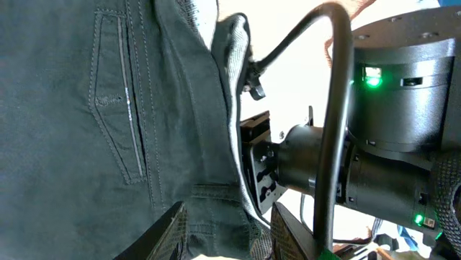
Lateral offset direction of the shorts @ <72, 108> relative to the TCP: left or right?
=> left
